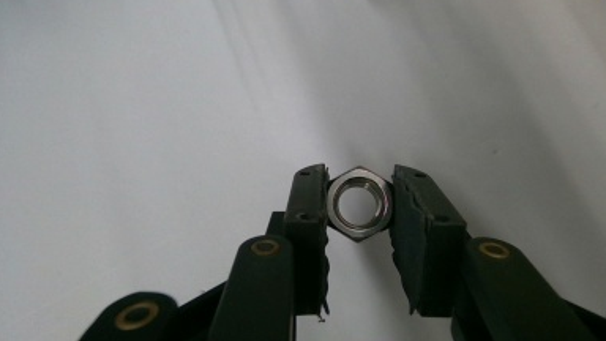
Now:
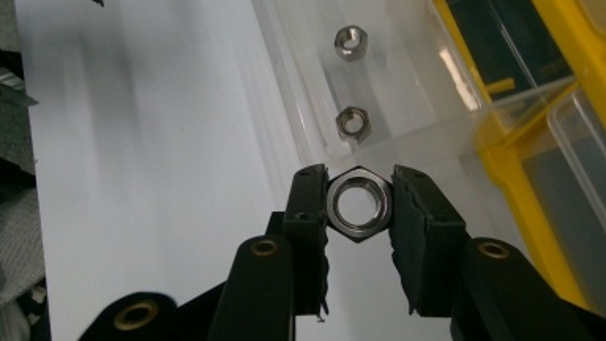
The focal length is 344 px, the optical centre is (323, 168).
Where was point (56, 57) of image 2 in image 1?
out of view
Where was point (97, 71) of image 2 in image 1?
out of view
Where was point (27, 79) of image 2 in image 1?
out of view
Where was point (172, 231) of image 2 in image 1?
[72, 93]
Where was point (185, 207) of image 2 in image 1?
[89, 58]
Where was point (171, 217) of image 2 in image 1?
[69, 74]
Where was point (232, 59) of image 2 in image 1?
out of view
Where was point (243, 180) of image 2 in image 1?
[175, 7]
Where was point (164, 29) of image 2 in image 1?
out of view
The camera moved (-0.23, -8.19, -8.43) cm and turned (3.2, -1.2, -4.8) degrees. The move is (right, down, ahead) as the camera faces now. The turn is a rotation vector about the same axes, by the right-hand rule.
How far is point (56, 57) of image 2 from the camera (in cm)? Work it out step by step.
Match in image 1: out of view, so can't triangulate
Estimated depth ≈ 30.9 cm
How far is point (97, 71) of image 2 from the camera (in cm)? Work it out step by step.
Match in image 1: out of view, so can't triangulate
Estimated depth ≈ 29.8 cm
